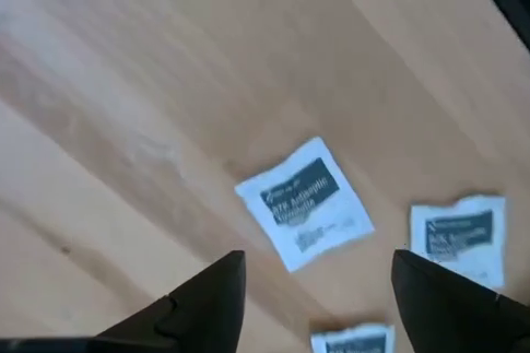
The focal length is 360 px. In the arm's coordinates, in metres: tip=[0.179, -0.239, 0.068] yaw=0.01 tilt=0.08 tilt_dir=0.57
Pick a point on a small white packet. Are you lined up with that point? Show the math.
Small white packet: at (299, 197)
Where the gripper would land: (297, 198)
Gap right in the picture ~ 0.001 m
Gap up in the picture ~ 0.001 m
Picture right, in the arm's axes = (cos(yaw), sin(yaw)) = (cos(0.01), sin(0.01)) = (1.000, 0.010)
Picture up, in the arm's axes = (-sin(yaw), cos(yaw)) = (-0.010, 1.000)
Move = gap right * picture right + gap up * picture up = 0.001 * (1.000, 0.010) + 0.001 * (-0.010, 1.000) = (0.001, 0.001) m
Goal = tip + move = (0.179, -0.239) + (0.001, 0.001) = (0.180, -0.238) m
Length of the move = sqrt(0.001**2 + 0.001**2) = 0.001 m
Lined up (within 0.02 m)? 0.001 < 0.02, so yes
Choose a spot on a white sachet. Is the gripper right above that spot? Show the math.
White sachet: at (353, 351)
Where the gripper would land: (297, 198)
Gap right in the picture ~ 0.033 m
Gap up in the picture ~ -0.092 m
Picture right, in the arm's axes = (cos(yaw), sin(yaw)) = (cos(0.01), sin(0.01)) = (1.000, 0.010)
Picture up, in the arm's axes = (-sin(yaw), cos(yaw)) = (-0.010, 1.000)
Move = gap right * picture right + gap up * picture up = 0.033 * (1.000, 0.010) + (-0.092) * (-0.010, 1.000) = (0.034, -0.092) m
Goal = tip + move = (0.179, -0.239) + (0.034, -0.092) = (0.213, -0.331) m
Length of the move = sqrt(0.034**2 + (-0.092)**2) = 0.098 m
Lined up (within 0.02 m)? 0.098 >= 0.02, so no
